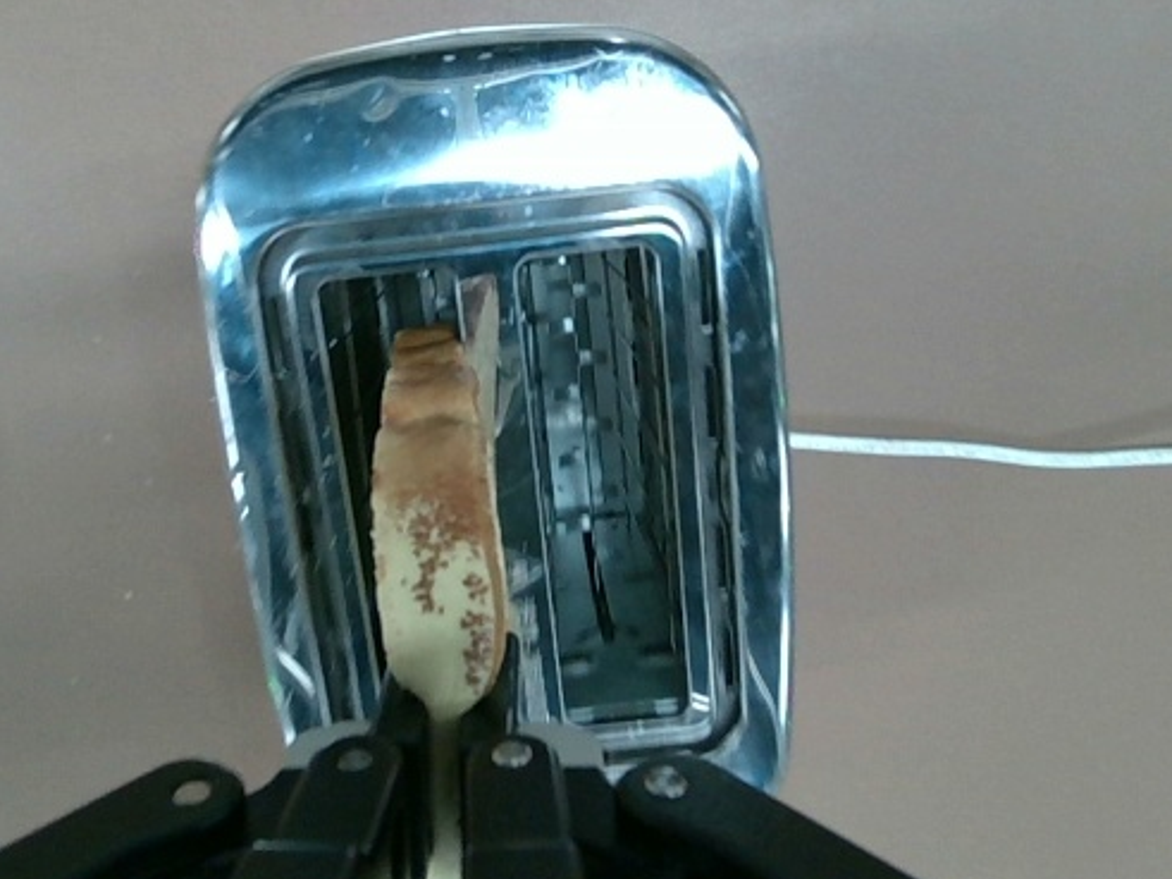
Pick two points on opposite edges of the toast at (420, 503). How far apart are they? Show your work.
Physical span ≈ 2.1 cm
Opposite edges: (370, 505), (496, 501)
Apparent span = √((496 - 370)² + (505 - 501)²) = 126 px
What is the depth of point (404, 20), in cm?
39.4
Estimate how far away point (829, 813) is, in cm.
48.0
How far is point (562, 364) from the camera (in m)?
0.328
